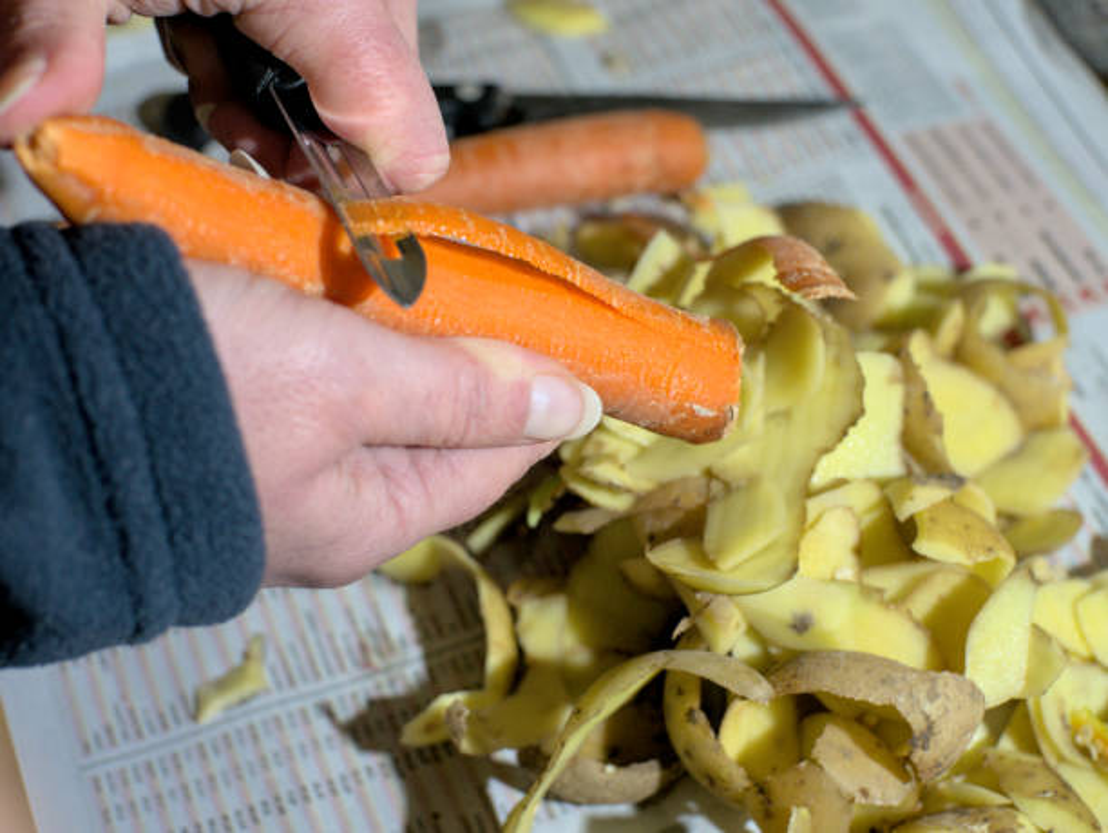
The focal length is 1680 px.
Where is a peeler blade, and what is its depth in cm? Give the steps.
Location: (359, 185)
Edges: (272, 86), (417, 297)
Span in pixels = sqrt((417 - 272)**2 + (297 - 86)**2) = 256 px
Physical span ~ 6.3 cm
Depth = focal length * physical span / span in pixels = 1680 * 6.3 / 256 = 41.3 cm
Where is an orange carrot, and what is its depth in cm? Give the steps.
Location: (457, 290)
Edges: (17, 143), (734, 382)
Span in pixels = sqrt((734 - 17)**2 + (382 - 143)**2) = 756 px
Physical span ~ 17.8 cm
Depth = focal length * physical span / span in pixels = 1680 * 17.8 / 756 = 39.6 cm
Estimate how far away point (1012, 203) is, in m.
0.659
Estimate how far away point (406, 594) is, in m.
0.541
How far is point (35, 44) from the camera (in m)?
0.375
